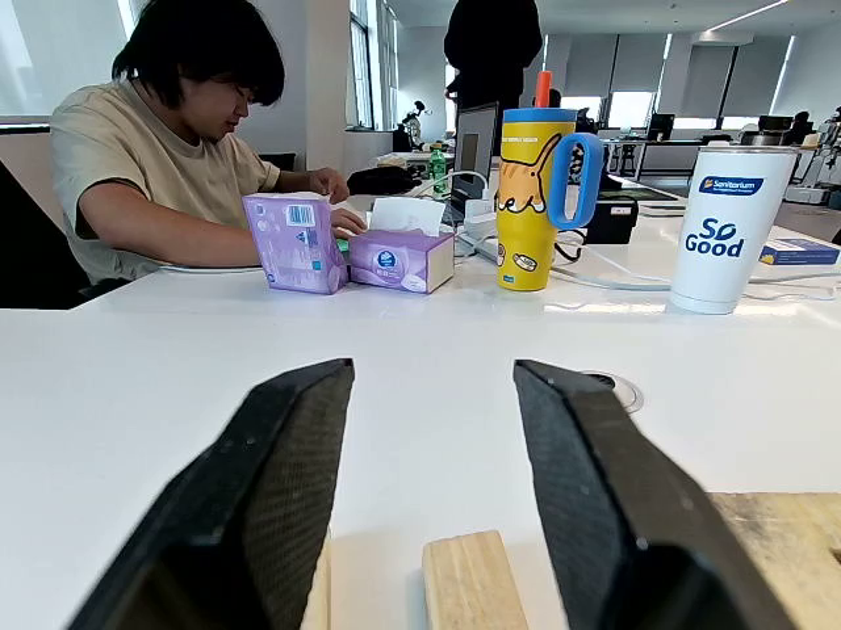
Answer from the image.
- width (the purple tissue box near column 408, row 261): 7.4 centimeters
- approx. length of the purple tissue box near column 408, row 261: 14.3 centimeters
